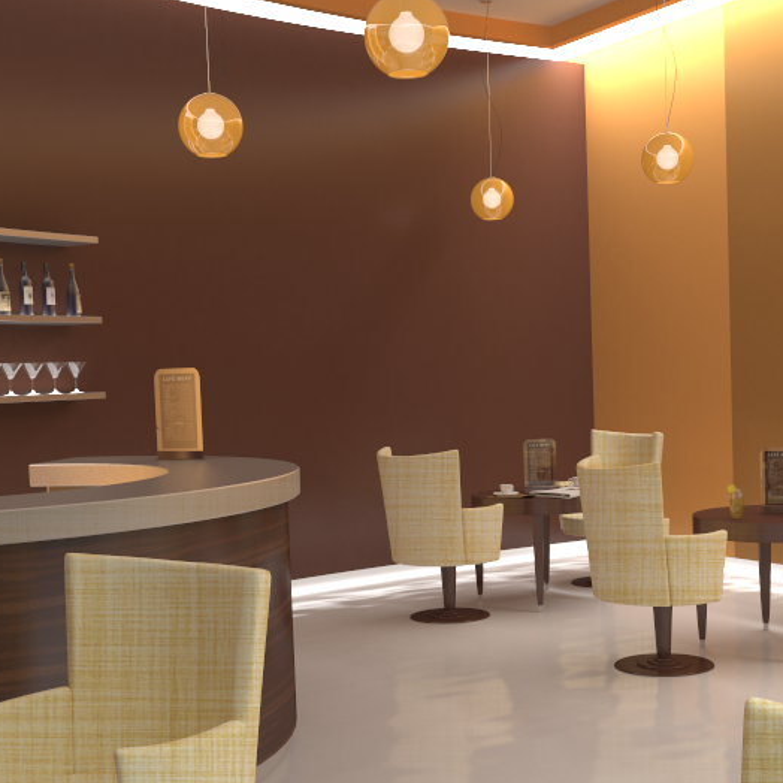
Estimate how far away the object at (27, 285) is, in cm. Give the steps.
Edge pixels: (24, 261), (23, 315)
Real span ≈ 29.6 cm
Apparent span = √((24 − 23)² + (315 − 261)²) = 54 px
Focal length ≈ 1330 px
Depth = focal length × real span / apparent span = 1330 × 29.6 / 54 = 729.0 cm
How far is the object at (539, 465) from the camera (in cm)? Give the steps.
Edge pixels: (539, 438), (540, 489)
Real span ≈ 32.1 cm
Apparent span = √((540 − 539)² + (489 − 438)²) = 51 px
Depth = focal length × real span / apparent span = 1330 × 32.1 / 51 = 837.1 cm
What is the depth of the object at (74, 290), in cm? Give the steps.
Edge pixels: (71, 262), (71, 316)
Real span ≈ 30.2 cm
Apparent span = 316 − 262 = 54 px
Depth = focal length × real span / apparent span = 1330 × 30.2 / 54 = 743.8 cm
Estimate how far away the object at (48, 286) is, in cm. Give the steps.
Edge pixels: (47, 263), (49, 316)
Real span ≈ 29.1 cm
Apparent span = √((49 − 47)² + (316 − 263)²) = 53 px
Depth = focal length × real span / apparent span = 1330 × 29.1 / 53 = 730.2 cm
